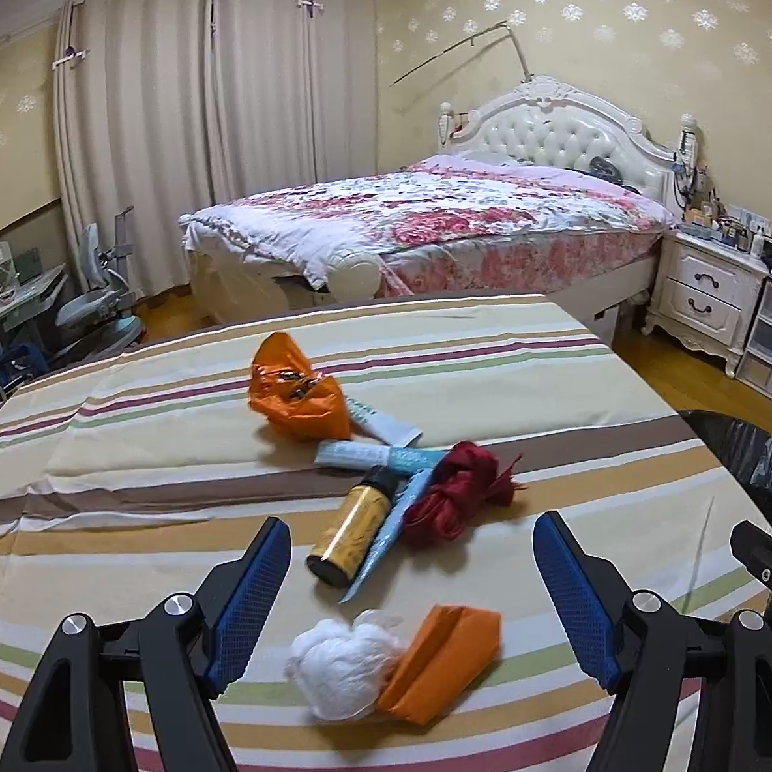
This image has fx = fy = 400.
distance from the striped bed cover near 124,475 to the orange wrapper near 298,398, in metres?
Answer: approx. 0.150 metres
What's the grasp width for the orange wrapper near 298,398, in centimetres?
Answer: approx. 4.5 centimetres
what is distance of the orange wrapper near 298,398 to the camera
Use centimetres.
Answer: approx. 25.4 centimetres
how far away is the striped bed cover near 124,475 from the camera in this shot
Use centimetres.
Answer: approx. 23.9 centimetres
